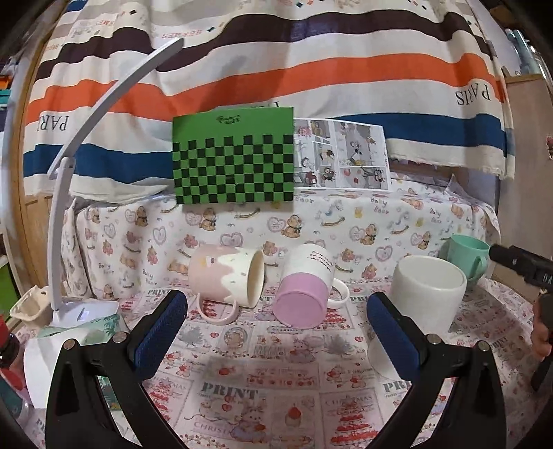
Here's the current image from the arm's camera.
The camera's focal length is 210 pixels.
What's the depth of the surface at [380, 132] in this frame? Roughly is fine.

Approximately 408 millimeters.

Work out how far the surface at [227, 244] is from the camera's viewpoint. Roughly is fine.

Approximately 333 millimeters.

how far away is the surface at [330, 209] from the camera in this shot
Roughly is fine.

Approximately 319 millimeters.

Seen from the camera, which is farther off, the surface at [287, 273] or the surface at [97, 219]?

The surface at [97, 219].

